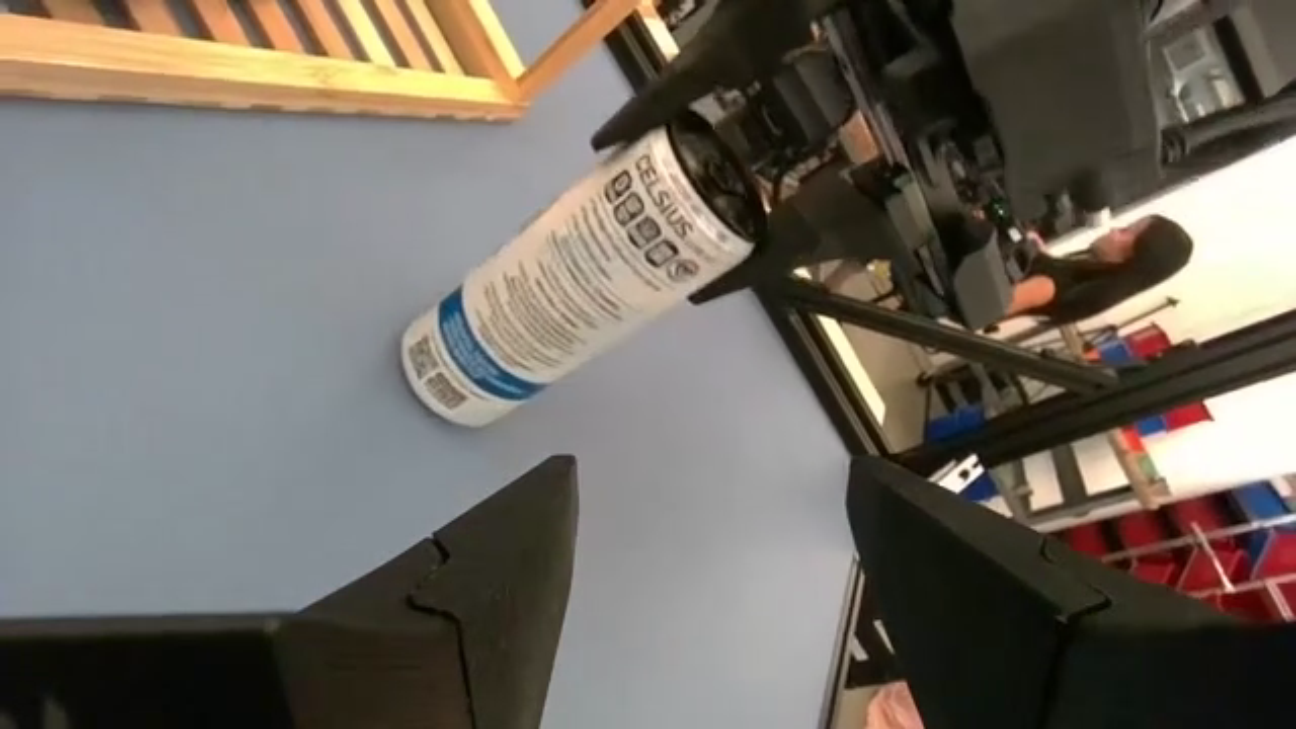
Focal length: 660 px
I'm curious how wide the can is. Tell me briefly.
About 2.1 inches.
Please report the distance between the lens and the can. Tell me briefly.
8.3 inches from the camera.
